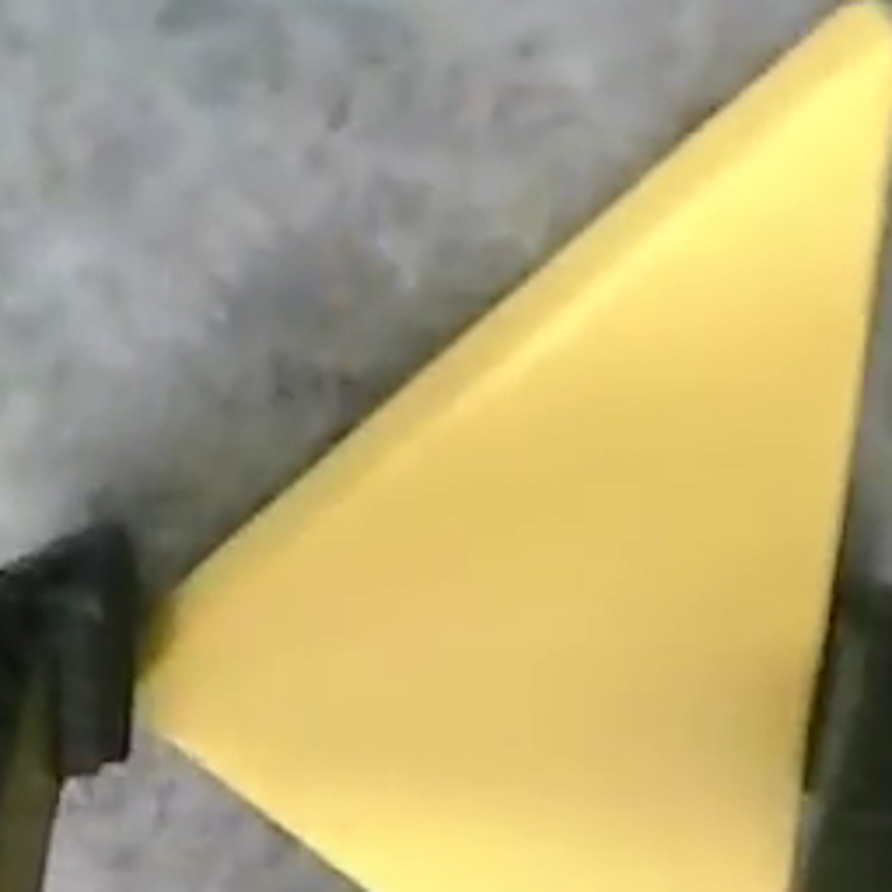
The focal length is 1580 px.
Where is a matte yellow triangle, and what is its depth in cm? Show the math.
Pixel: (501, 662)
Edges: (278, 500), (829, 580)
Size in pixels = √((829 - 278)² + (580 - 500)²) = 557 px
Actual size ≈ 3.9 cm
Depth = focal length × actual size / size in pixels = 1580 × 3.9 / 557 = 11.1 cm
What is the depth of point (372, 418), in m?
0.113
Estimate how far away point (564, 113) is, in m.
0.102
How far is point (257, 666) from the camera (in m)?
0.118
